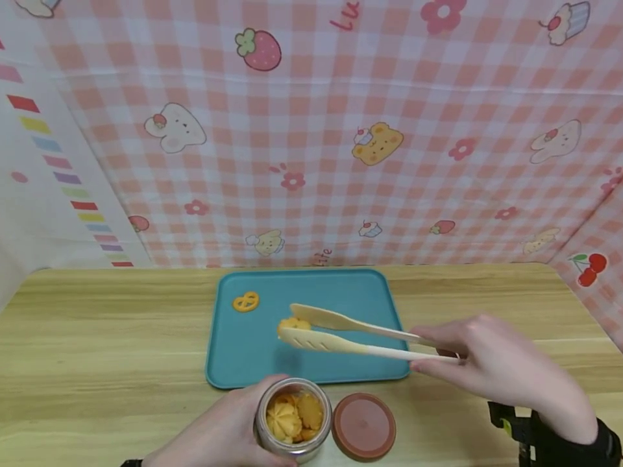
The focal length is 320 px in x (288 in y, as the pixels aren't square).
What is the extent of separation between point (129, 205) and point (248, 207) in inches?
7.15

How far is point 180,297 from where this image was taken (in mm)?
564

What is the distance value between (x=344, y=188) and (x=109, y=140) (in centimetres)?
31.8

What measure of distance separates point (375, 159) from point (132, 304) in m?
0.469

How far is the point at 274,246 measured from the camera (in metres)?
0.575

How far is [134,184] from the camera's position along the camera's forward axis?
0.464 m

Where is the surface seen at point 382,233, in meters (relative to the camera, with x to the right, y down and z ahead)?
(0.126, 0.000, 0.572)

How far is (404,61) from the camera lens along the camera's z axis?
357 millimetres

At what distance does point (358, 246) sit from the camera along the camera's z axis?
599mm

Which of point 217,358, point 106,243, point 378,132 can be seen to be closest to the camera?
point 378,132

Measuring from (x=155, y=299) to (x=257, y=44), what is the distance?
1.504ft

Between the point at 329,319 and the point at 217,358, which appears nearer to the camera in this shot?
the point at 329,319

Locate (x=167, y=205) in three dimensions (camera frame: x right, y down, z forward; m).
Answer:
(-0.221, -0.047, 0.497)

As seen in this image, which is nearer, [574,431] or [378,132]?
[574,431]

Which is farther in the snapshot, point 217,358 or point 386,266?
point 386,266

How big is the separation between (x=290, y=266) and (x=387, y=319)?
0.686 feet

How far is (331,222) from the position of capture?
0.545m

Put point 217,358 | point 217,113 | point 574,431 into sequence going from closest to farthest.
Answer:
1. point 574,431
2. point 217,113
3. point 217,358

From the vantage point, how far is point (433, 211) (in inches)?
21.04

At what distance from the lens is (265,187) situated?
467 mm

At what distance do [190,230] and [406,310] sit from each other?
15.51 inches

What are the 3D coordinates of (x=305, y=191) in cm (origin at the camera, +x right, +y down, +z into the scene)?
(-0.9, -6.8, 48.1)

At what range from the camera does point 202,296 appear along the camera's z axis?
22.55 inches
